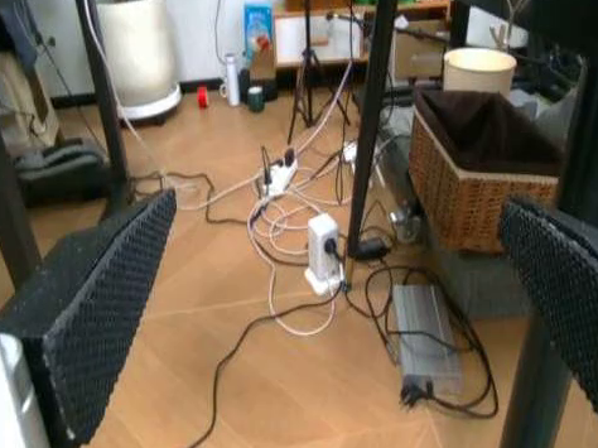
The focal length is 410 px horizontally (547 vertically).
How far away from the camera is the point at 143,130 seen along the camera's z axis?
2186mm

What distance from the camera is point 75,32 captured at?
235.9cm

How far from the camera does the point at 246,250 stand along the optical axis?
1411 millimetres

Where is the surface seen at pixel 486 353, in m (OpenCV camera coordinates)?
(0.478, 0.247, 1.041)

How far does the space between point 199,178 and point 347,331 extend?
3.063 feet

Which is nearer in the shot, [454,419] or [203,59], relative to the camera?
[454,419]

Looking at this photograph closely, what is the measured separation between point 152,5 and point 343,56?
1026 mm

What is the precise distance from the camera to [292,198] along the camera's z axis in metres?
1.621

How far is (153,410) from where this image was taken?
993mm

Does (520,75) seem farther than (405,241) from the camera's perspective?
Yes

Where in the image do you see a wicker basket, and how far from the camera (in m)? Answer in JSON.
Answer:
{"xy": [474, 179], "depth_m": 1.006}

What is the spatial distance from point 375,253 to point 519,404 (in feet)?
3.016

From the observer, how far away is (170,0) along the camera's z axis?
7.732 feet

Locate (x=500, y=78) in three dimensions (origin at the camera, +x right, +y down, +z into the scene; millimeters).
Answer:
(688, -372, 1361)

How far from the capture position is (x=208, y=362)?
1.083 meters

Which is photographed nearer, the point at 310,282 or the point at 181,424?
the point at 181,424

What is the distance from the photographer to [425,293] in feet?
3.740

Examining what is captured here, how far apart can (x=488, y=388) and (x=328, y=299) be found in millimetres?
454
